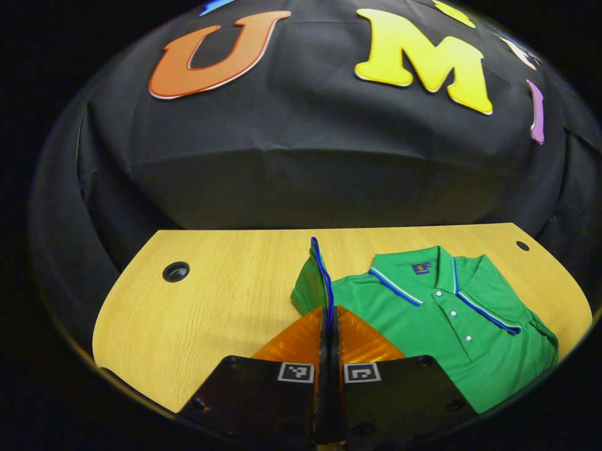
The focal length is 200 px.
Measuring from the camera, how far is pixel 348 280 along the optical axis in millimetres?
263

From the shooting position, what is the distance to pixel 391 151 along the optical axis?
30.4cm

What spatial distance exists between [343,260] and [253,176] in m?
0.22

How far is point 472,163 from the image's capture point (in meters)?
0.30

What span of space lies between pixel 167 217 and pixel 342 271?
39.3 centimetres

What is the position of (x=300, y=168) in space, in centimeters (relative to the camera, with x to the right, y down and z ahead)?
(-0.4, -11.0, 32.9)

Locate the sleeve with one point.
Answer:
(312, 282)

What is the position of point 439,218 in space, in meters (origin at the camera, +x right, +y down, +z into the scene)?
(0.325, -0.020, 0.390)

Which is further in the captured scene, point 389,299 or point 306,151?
point 306,151

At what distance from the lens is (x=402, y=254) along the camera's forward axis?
30.4 centimetres

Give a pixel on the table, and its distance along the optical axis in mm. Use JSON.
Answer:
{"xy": [228, 300], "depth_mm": 230}

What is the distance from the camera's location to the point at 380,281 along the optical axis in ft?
0.84

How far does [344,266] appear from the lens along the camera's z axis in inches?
11.72

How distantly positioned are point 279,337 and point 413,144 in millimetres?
376

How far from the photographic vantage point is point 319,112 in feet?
0.91

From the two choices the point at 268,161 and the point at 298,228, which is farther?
the point at 298,228

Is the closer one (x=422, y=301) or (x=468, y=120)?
(x=422, y=301)

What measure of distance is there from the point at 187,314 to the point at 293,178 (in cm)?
29.1

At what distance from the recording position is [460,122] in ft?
0.83
